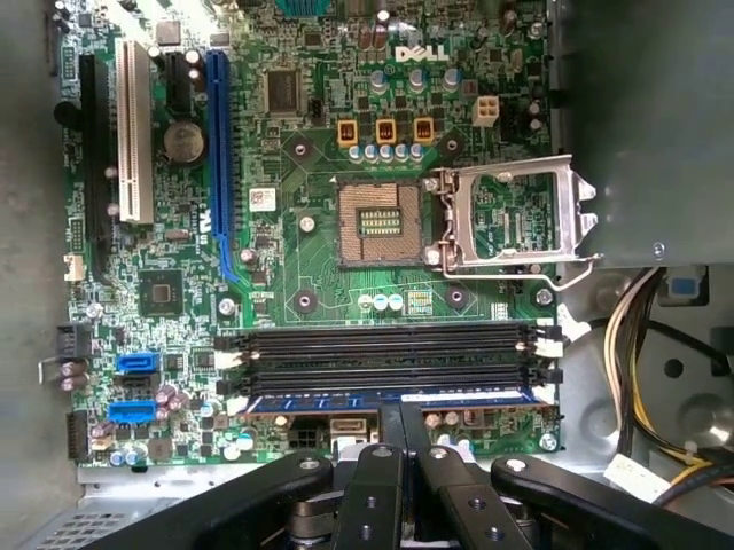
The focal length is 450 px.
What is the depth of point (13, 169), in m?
0.197
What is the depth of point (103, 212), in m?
0.217
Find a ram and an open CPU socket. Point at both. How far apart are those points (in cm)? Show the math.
Ram: at (345, 401), depth ~ 20.9 cm
Open CPU socket: at (373, 224), depth ~ 22.3 cm
Difference in the image plane ~ 8.5 cm
Depth difference = 22.3 - 20.9 = 1.4 cm
Straight-line distance = sqrt(difference in the image plane**2 + depth difference**2) = sqrt(8.5**2 + 1.4**2) = 8.6 cm
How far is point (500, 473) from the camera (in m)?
0.105
